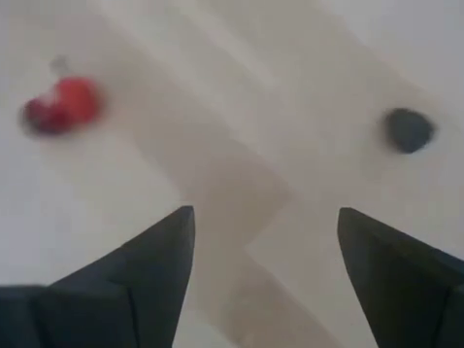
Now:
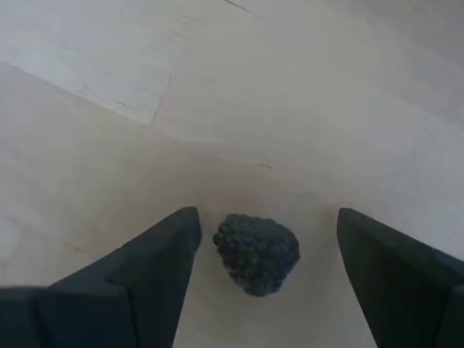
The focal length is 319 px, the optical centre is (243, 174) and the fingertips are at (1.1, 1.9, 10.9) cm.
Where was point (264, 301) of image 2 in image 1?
[403, 163]
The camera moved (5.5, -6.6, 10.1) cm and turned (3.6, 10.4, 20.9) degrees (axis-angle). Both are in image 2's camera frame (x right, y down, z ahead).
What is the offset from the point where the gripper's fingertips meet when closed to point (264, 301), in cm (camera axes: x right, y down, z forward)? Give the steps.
Same point in image 1: (403, 163)
Lens distortion: small
With the camera's turn undone = (403, 163) rotated by (-3.6, -10.4, -20.9) degrees = (327, 140)
Shift in y = 140 - 301 = -161 px
Pixels from centre = 140 - 174 = -34 px
Depth = (focal length · move down - pixels from centre · move ahead) / shift = (319 · (-6.6) - (-34) · 10.1) / (-161) = (-2105.4 - (-343.4)) / (-161) = -1762 / (-161) = 10.9 cm
Right of the camera = (x - centre x) · depth / focal length = (264 - 243) · 10.9 / 319 = 0.7 cm
Down from the camera = (y - centre y) · depth / focal length = (301 - 174) · 10.9 / 319 = 4.3 cm
From the fingertips = (right, down, depth) - fingertips = (0.7, 4.3, 10.9) - (1.1, 1.9, 10.9) = (-0.4, 2.4, 0.0) cm
Between the fingers? no
